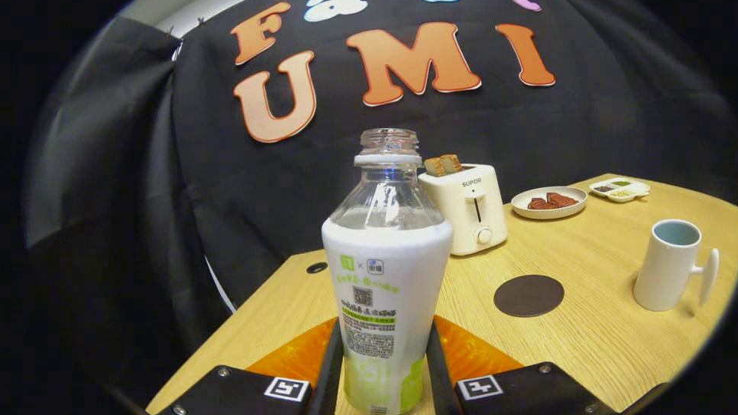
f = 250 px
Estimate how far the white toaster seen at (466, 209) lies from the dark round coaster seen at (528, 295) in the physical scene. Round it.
roughly 8 inches
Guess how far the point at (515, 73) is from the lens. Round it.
roughly 23 inches
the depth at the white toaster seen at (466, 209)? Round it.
roughly 15 inches
